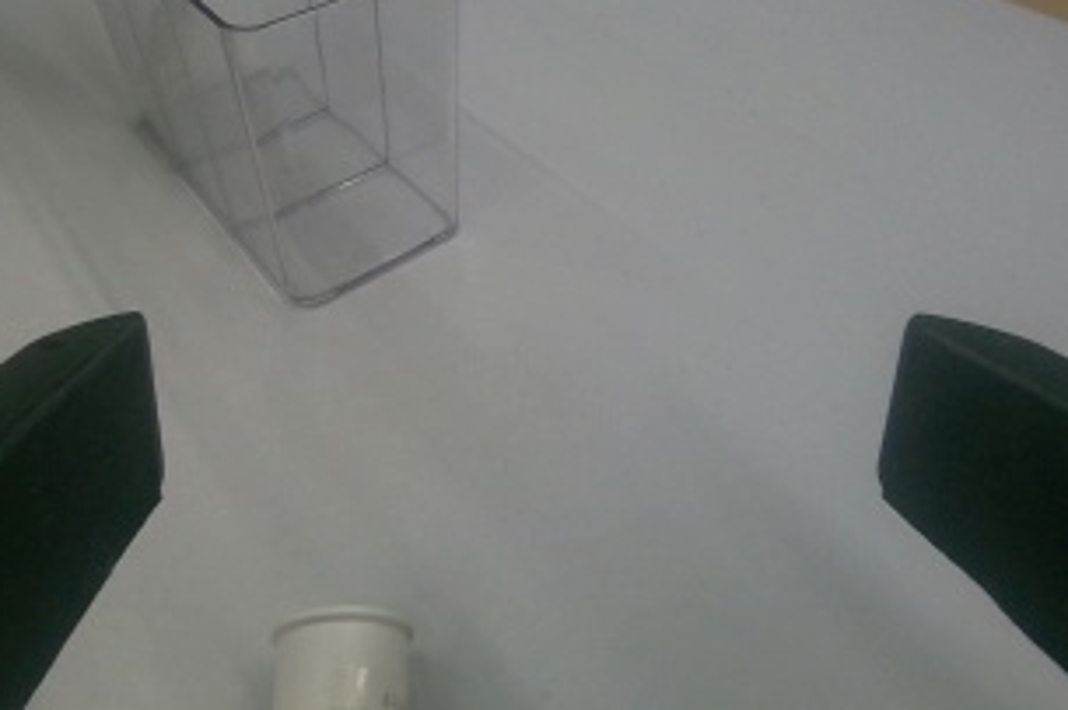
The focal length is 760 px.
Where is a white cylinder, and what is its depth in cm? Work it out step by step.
Pixel: (341, 645)
Edge pixels: (278, 657), (407, 657)
Span in pixels = 407 − 278 = 129 px
Real span ≈ 2.3 cm
Distance from the camera = focal length × real span ÷ span in pixels = 760 × 2.3 ÷ 129 = 13.6 cm
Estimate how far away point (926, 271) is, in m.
0.23
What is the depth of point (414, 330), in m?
0.21
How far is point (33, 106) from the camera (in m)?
0.29
